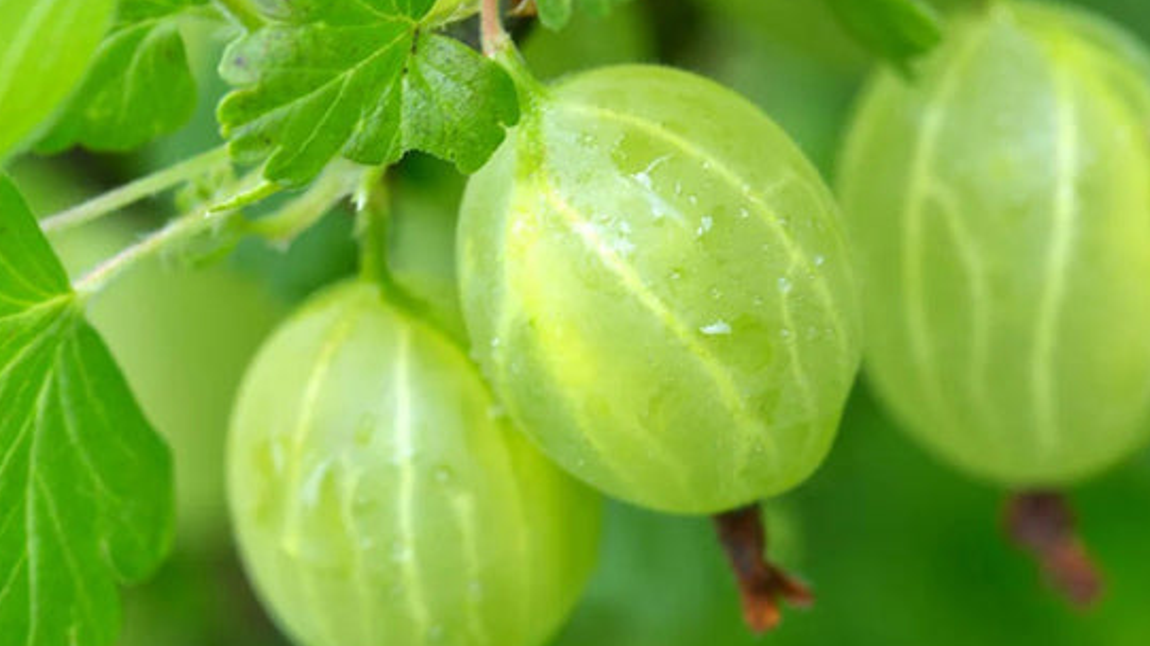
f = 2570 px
Prompt: Judging from the image, how far is the berry stem located at (502, 39) from the gooseberry located at (1036, 243) in centimetres? Reply in plain English.
Response: Straight line: 3.4 centimetres.

Prompt: Depth estimate for the leaf stalk located at (134, 192), please. Answer in centimetres. Reply in plain English.
Response: Roughly 11.4 centimetres.

